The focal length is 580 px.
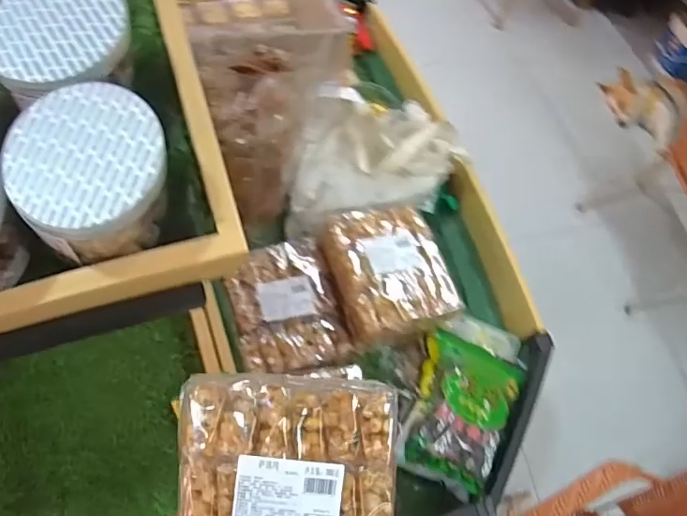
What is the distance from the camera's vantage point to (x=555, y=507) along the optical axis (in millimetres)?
815

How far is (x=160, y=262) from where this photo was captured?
357 mm

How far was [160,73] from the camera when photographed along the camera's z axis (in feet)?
1.324

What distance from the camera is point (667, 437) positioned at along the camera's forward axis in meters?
1.681

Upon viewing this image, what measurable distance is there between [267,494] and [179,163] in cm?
24.9

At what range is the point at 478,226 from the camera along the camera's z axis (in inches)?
39.85

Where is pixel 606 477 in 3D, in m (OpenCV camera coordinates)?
(0.458, 0.341, 0.847)

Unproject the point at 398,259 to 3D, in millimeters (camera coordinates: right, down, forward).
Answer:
(81, 1, 860)

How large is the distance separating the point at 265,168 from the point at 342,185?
5.84 inches

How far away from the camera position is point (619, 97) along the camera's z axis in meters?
2.280

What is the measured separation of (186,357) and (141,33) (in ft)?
1.475

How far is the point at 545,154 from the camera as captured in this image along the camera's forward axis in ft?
7.131

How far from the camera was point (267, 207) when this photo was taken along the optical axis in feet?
2.958

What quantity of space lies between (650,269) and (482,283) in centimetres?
132.5

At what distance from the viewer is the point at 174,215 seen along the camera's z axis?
39.0 centimetres

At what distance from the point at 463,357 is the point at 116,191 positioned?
2.133 ft

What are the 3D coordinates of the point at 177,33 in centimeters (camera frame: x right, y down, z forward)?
(-11.8, -17.6, 40.5)
